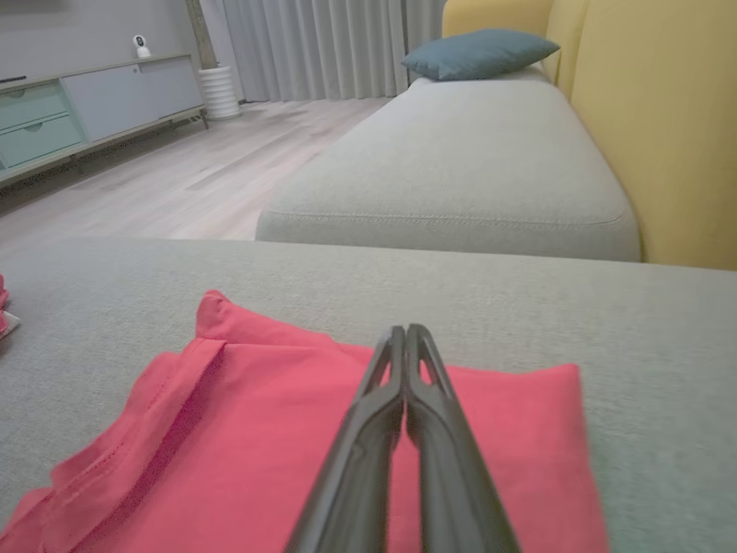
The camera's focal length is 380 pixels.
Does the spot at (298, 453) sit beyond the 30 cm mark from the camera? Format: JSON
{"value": false}
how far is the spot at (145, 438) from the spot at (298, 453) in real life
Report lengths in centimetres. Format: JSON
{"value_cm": 6.3}
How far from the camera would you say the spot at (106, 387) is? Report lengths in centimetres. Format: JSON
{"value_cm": 23.5}
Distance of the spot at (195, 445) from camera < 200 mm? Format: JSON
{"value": true}
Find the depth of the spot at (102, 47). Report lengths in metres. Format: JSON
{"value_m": 2.569}
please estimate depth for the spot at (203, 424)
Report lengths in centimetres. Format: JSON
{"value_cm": 16.3}
